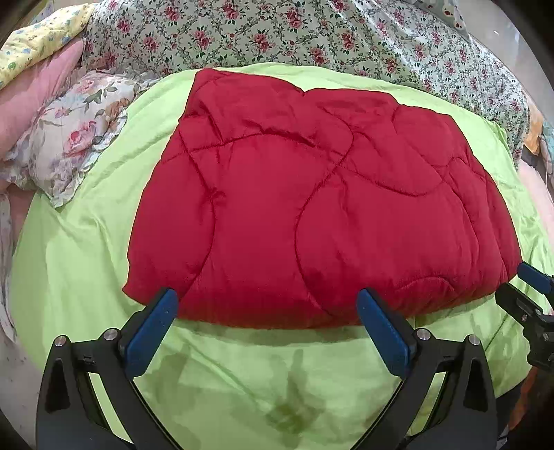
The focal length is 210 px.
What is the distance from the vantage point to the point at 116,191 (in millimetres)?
273

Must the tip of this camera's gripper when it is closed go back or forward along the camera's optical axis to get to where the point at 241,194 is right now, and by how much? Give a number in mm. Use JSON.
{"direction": "forward", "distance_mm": 27}

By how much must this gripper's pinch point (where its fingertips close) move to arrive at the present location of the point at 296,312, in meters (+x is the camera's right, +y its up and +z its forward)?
(0.020, -0.024, 0.010)

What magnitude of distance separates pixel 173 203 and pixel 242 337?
13.5cm

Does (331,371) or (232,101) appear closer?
(331,371)

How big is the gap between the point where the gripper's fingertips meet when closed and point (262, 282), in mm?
6

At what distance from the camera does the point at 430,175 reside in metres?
0.166

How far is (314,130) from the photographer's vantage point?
0.637ft

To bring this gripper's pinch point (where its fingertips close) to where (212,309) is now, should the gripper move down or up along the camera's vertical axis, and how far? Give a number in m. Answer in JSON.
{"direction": "down", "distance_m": 0.025}

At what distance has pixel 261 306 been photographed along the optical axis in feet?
0.456

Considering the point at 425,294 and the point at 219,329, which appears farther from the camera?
the point at 219,329

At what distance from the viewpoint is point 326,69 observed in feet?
1.354

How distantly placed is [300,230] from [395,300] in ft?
0.304

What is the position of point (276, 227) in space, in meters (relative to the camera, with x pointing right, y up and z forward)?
(0.005, 0.000, 0.147)

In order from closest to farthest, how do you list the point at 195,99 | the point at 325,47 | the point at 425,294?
the point at 425,294 < the point at 195,99 < the point at 325,47

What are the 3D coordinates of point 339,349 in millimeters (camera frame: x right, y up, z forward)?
(70, -121, 179)

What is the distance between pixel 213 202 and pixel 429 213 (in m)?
0.180

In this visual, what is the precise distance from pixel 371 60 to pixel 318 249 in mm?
565

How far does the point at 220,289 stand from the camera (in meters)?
0.137

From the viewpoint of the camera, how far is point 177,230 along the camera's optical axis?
0.485 ft

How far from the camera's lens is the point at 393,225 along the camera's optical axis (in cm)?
14.3

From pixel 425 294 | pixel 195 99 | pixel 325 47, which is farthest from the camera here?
pixel 325 47

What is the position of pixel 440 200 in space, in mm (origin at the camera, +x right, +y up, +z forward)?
(161, 25, 153)

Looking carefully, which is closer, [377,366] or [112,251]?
[377,366]

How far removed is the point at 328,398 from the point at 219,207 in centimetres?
20.6

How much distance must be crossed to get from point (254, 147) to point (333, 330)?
0.620 feet

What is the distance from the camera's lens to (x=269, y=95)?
0.679ft
